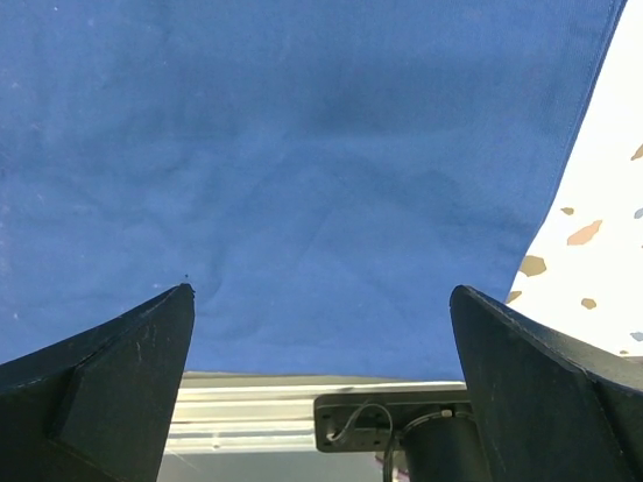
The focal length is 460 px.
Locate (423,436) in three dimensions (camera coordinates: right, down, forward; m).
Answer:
(0.075, 0.143, 0.334)

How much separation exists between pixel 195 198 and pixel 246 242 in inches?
1.48

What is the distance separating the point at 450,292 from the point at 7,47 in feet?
0.828

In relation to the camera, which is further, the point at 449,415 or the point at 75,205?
the point at 449,415

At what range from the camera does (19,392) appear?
6.6 centimetres

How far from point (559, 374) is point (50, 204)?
244 mm

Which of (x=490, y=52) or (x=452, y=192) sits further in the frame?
(x=452, y=192)

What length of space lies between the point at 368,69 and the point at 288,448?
32.3 cm

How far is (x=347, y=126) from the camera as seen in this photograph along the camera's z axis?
20.9 centimetres

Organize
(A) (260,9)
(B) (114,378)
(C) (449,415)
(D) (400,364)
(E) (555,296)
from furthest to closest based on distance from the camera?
(C) (449,415) > (D) (400,364) > (E) (555,296) > (A) (260,9) > (B) (114,378)

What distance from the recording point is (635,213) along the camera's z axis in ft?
0.823

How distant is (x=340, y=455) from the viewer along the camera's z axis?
39.1 centimetres

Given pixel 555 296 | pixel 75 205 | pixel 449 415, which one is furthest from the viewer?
pixel 449 415

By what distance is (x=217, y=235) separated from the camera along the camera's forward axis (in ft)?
0.821

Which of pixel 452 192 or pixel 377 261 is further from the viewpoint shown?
pixel 377 261

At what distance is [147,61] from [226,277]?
0.126 meters

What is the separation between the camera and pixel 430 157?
219mm

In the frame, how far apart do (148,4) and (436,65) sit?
0.119m

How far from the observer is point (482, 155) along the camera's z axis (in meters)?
0.218

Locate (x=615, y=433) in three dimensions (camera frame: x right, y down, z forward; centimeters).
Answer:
(4.2, 2.8, 6.5)

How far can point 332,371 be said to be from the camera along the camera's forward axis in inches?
12.78

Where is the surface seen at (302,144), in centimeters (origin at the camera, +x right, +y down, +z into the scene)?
(-0.9, -4.5, 21.5)

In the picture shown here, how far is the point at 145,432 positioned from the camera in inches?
4.28
